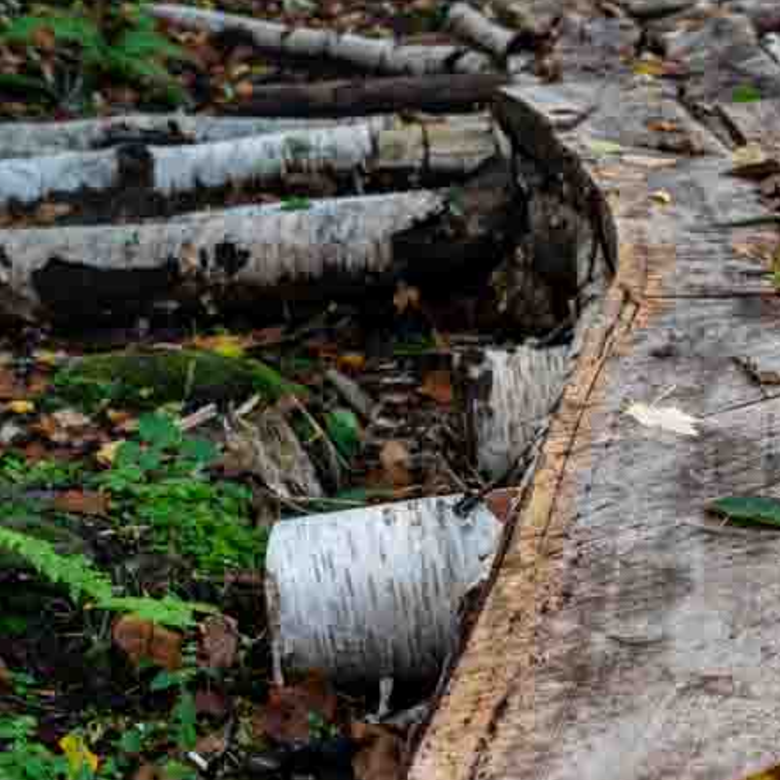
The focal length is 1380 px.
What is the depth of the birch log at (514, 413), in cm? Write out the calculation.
Edge pixels: (506, 344), (506, 479)
Physical size ≈ 30.6 cm
Size in pixels = 479 − 344 = 135 px
Depth = focal length × physical size / size in pixels = 1380 × 30.6 / 135 = 312.8 cm
